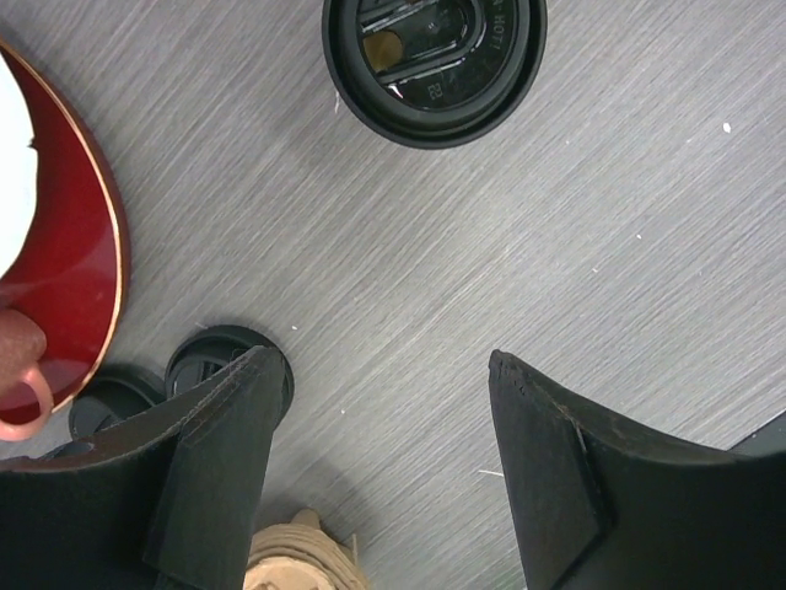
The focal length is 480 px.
The red tray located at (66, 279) is on the left or the right of the end effector?
Answer: left
The pink mug is on the left or the right of the end effector?
Answer: left
The white plate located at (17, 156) is on the left or the right of the end effector?
Answer: left
how much further forward from the jaw tips to the pink mug
Give it in cm. No need to be exact.
Answer: approximately 11 cm
